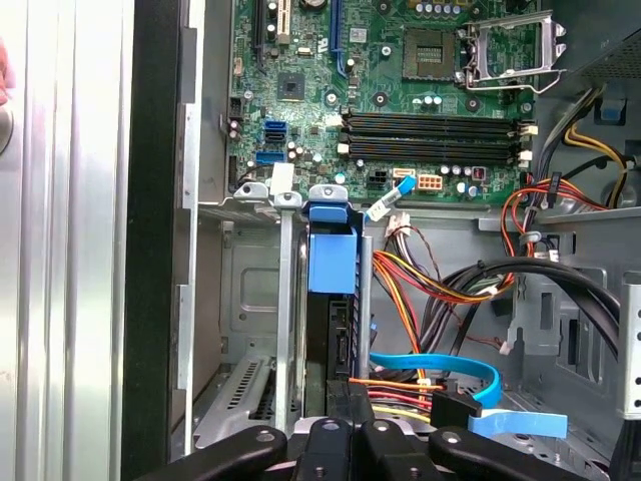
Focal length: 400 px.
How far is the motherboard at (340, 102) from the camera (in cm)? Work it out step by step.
Real size ≈ 24.6 cm
Opposite edges: (229, 102), (533, 102)
Size in the image = 533 - 229 = 304 px
Distance from the camera = focal length × real size / size in the image = 400 × 24.6 / 304 = 32.4 cm
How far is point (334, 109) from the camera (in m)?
0.319
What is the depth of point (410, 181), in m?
0.273
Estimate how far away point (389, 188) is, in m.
0.321
